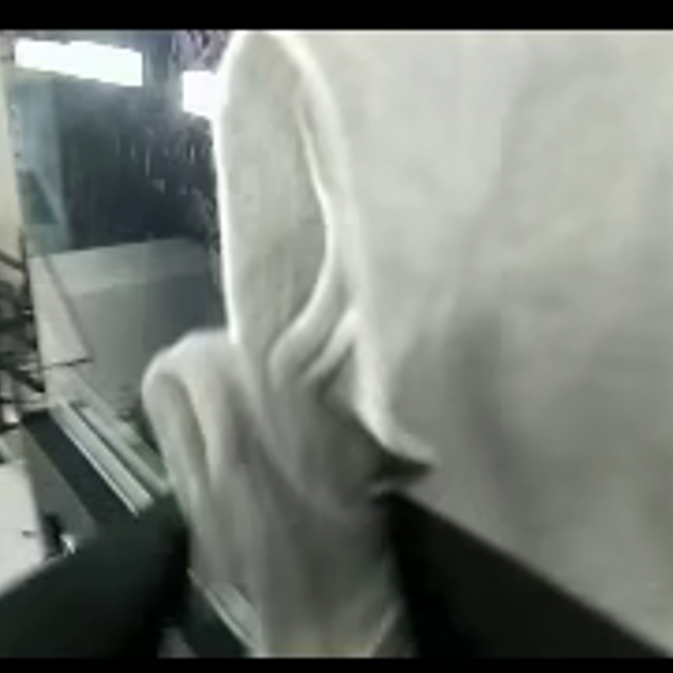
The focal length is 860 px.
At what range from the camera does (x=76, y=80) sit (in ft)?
1.995

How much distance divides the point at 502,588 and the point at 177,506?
58 mm

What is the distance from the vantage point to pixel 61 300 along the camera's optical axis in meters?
0.751

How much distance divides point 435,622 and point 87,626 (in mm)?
53

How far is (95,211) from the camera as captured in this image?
0.632 m

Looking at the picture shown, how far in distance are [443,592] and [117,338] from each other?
0.559m

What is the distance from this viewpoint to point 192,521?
143mm

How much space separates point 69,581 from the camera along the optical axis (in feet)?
0.374

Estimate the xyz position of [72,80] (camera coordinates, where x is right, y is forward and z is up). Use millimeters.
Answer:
(-188, 614, 183)

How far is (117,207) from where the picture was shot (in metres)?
0.594

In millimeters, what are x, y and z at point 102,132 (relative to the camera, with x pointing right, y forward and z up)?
(-160, 586, 139)

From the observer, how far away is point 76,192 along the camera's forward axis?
0.658 meters

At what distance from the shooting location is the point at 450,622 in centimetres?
12.0

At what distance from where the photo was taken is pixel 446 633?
0.122 m

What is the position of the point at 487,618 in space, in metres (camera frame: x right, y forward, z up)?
(0.019, 0.109, -0.036)

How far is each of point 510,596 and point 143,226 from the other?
481 millimetres
